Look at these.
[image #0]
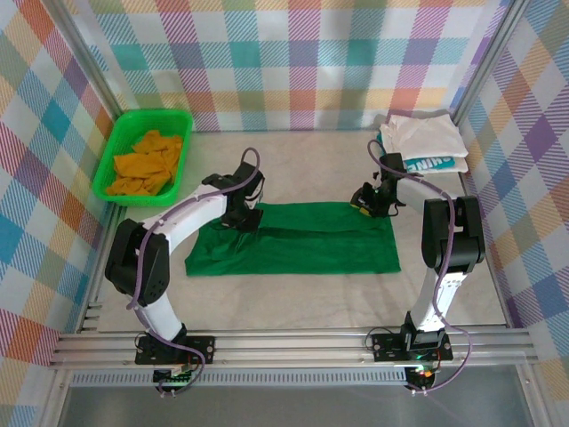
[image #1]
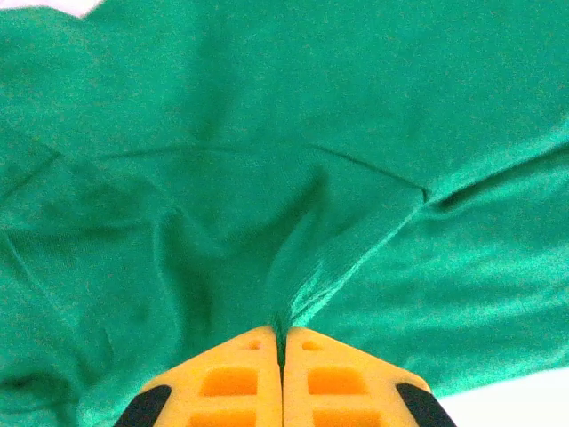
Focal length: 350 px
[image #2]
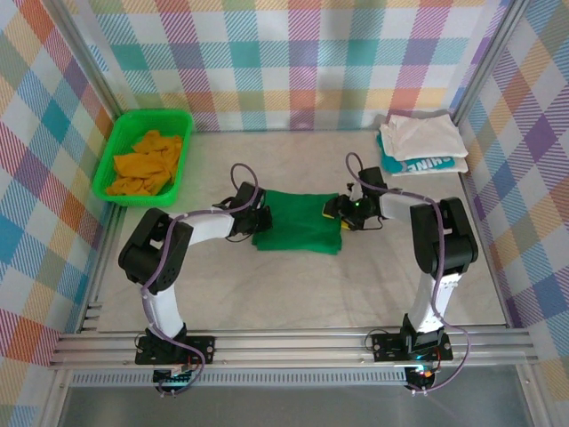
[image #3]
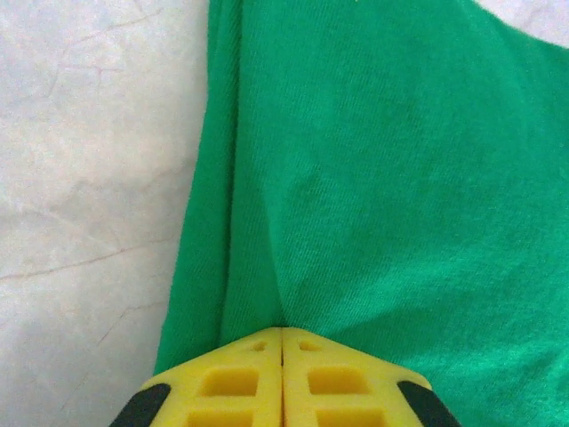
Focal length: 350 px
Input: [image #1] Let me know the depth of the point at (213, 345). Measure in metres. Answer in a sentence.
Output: The image puts the point at (213, 345) at a depth of 0.163 m.
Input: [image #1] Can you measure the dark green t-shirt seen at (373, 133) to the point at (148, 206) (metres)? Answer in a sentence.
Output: In the real scene, the dark green t-shirt seen at (373, 133) and the point at (148, 206) are separated by 0.104 m, point to point.
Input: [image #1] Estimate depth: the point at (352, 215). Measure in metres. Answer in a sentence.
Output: The point at (352, 215) appears at a camera distance of 0.151 m.
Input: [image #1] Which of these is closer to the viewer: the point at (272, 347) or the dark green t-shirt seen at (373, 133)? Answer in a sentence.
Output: Depth-wise, of the point at (272, 347) and the dark green t-shirt seen at (373, 133), the nearer is the point at (272, 347).
